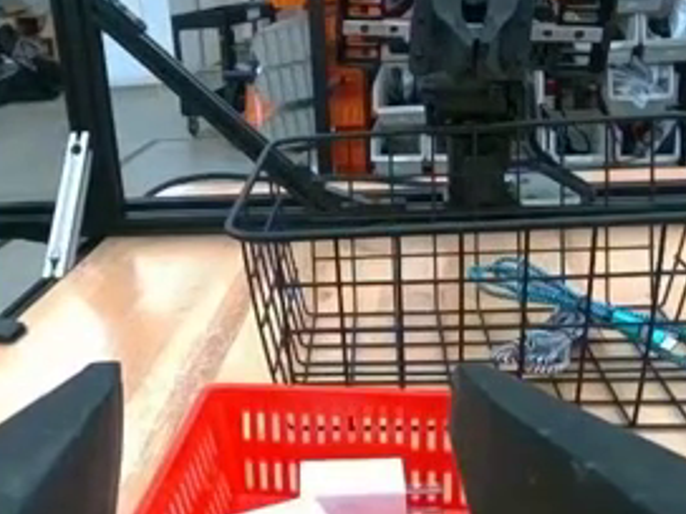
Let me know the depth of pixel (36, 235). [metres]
Around 0.827 metres.
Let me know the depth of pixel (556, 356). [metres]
Around 0.509 metres.
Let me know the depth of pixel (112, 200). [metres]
Around 0.791 metres.
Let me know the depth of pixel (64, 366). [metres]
Around 0.536 metres.
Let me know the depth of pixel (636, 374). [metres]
Around 0.496 metres.
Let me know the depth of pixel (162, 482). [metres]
Around 0.316 metres.
